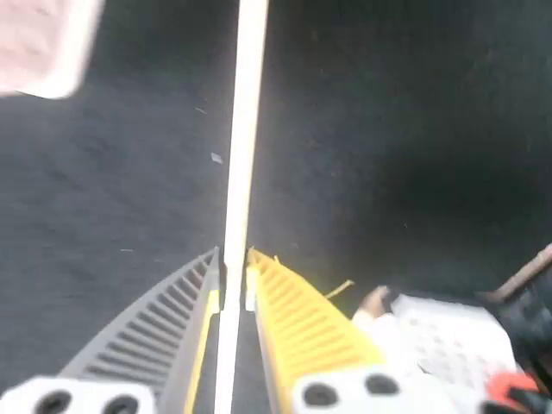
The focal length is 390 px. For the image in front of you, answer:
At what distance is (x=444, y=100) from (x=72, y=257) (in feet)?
0.71

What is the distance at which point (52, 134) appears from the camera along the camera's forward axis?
0.21 m

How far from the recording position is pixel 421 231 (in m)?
0.20

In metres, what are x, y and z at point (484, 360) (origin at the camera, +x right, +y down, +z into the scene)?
(0.111, 0.081, 0.201)

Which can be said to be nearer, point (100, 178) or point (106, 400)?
point (106, 400)

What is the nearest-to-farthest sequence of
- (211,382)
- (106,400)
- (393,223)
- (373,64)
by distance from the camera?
(106,400) → (373,64) → (393,223) → (211,382)

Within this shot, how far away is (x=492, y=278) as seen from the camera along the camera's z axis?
8.18 inches

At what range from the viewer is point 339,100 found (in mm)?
187

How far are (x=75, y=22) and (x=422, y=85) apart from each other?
16.5 centimetres

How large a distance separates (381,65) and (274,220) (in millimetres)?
92

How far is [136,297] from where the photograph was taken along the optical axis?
0.770ft

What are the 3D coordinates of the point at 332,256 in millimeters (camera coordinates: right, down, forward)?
(36, 30, 214)

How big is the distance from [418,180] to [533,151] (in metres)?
0.05

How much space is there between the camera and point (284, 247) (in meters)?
0.21

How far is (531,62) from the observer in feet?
0.57

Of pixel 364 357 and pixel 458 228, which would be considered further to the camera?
pixel 458 228

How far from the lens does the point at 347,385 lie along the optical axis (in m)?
0.07

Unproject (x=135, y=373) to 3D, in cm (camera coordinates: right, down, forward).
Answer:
(-2.6, 3.4, 7.9)

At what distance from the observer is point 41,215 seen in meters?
0.22

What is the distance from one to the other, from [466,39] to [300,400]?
17.0cm

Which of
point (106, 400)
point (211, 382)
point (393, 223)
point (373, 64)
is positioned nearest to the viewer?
point (106, 400)

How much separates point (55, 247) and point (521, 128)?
0.25 meters

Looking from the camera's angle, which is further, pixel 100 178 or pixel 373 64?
pixel 100 178
